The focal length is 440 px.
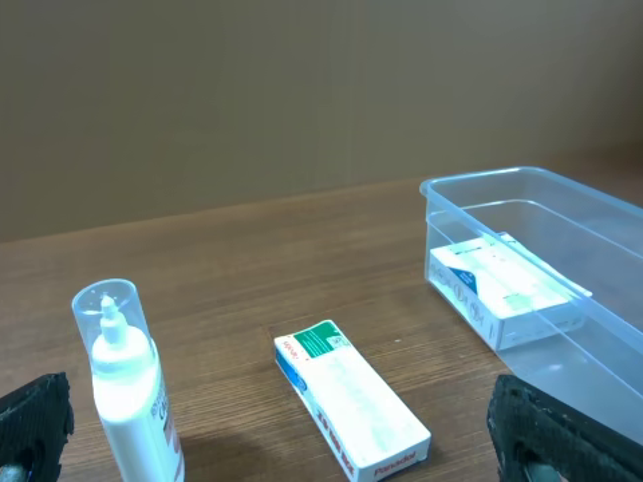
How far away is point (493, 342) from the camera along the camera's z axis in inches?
13.78

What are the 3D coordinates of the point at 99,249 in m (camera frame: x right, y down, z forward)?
(-0.282, 0.011, 0.527)

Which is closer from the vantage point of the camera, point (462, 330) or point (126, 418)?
point (126, 418)

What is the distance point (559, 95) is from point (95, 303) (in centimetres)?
77.2

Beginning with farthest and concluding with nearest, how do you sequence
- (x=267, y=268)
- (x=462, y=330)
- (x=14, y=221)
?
1. (x=14, y=221)
2. (x=267, y=268)
3. (x=462, y=330)

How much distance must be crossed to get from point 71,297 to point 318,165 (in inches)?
14.69

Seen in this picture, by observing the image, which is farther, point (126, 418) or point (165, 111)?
point (165, 111)

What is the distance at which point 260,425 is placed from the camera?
29.9 cm

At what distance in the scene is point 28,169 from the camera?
511mm

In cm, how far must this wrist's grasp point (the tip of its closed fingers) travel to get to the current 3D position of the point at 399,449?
18.8

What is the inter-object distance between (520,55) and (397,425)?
0.620 metres

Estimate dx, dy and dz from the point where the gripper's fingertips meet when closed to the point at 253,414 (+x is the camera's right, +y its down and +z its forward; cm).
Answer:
(-3.9, 9.0, 21.2)

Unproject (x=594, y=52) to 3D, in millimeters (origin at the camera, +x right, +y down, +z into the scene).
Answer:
(424, -295, 718)

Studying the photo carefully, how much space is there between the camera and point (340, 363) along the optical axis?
0.307 metres

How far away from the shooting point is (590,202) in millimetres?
381

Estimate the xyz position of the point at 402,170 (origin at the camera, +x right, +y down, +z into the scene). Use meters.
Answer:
(0.125, -0.110, 0.698)

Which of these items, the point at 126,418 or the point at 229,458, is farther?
the point at 229,458

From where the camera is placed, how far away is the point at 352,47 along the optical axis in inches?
22.95

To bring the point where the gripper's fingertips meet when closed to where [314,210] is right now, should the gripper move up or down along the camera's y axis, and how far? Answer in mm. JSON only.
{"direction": "up", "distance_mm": 76}

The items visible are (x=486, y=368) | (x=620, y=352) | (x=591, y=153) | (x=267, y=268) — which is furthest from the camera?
(x=591, y=153)

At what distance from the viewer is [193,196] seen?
0.600 metres

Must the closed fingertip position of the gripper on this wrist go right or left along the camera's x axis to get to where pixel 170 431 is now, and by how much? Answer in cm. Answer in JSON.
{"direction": "left", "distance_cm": 7.2}

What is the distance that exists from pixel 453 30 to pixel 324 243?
359 millimetres

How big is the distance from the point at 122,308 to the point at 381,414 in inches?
6.47

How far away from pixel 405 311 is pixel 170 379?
21.4 cm

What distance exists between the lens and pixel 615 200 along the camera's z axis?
36.2 cm

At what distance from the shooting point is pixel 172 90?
20.79 inches
